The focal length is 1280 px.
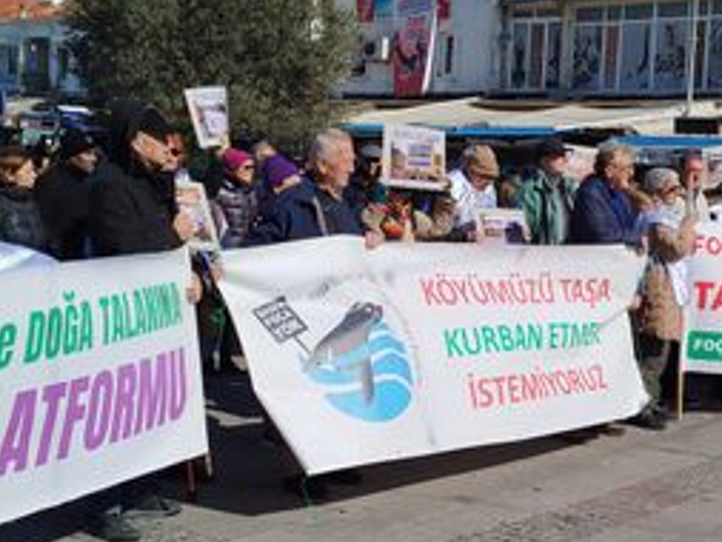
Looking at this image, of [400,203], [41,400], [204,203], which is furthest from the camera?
[400,203]

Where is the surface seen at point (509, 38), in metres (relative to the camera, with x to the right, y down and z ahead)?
(4.25, -6.65, 36.51)

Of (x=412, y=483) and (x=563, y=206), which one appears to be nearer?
(x=412, y=483)

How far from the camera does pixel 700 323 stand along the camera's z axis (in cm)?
866

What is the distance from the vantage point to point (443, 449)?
21.9 ft

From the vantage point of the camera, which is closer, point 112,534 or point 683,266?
point 112,534

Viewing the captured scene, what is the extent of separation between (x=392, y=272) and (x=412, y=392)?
24.6 inches

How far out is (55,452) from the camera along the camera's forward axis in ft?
16.6

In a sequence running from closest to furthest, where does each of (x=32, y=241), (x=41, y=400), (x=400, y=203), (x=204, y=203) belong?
1. (x=41, y=400)
2. (x=32, y=241)
3. (x=204, y=203)
4. (x=400, y=203)

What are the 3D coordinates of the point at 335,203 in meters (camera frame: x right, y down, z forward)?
(-0.13, -0.35, 6.88)

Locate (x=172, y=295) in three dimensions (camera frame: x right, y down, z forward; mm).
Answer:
(-823, 110, 5806)

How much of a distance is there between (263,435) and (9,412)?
10.4 feet

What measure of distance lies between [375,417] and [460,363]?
71 centimetres

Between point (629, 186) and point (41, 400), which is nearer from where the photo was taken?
point (41, 400)

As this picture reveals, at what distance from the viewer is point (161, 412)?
225 inches

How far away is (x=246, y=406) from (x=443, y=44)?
3068 centimetres

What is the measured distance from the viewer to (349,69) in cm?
3575

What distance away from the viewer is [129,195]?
600 cm

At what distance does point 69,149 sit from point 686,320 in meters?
4.18

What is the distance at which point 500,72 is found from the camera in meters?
36.6

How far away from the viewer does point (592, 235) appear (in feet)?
26.7

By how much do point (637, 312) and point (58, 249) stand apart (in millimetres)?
3741

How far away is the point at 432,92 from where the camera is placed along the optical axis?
38240mm
